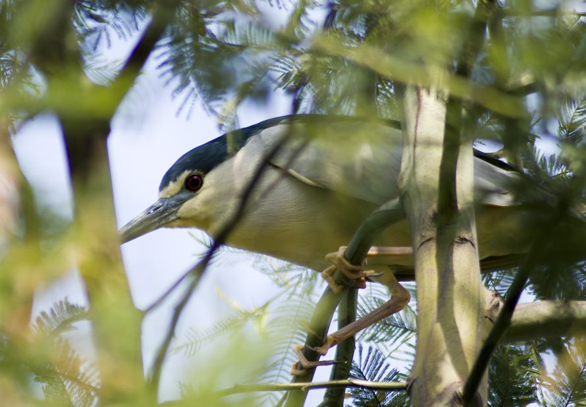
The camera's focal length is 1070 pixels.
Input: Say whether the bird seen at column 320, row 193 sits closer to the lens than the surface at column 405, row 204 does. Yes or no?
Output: No
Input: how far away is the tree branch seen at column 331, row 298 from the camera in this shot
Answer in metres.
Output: Roughly 1.021 m
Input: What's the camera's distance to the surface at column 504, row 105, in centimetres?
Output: Roughly 66.7 cm
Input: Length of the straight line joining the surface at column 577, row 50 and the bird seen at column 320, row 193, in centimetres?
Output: Roughly 58.8 cm
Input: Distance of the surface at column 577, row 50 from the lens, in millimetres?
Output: Roughly 640 mm
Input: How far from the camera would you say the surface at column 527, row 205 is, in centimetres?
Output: Roughly 64.0 cm
